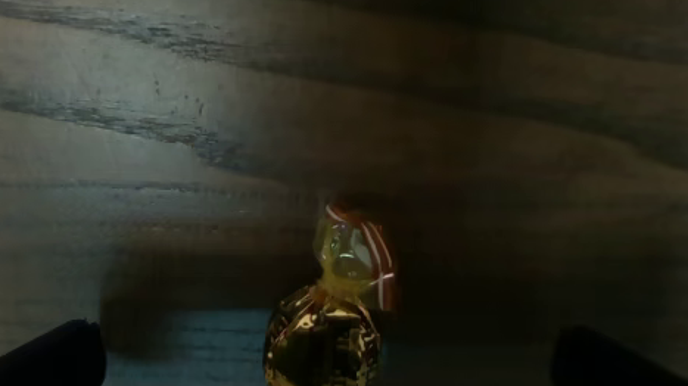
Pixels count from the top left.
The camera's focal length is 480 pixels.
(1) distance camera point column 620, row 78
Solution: Looks like 9.4 centimeters.
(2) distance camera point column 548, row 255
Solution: Looks like 10.2 centimeters.
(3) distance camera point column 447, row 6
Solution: Looks like 8.9 centimeters.
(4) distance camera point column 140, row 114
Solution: Looks like 9.1 centimeters.
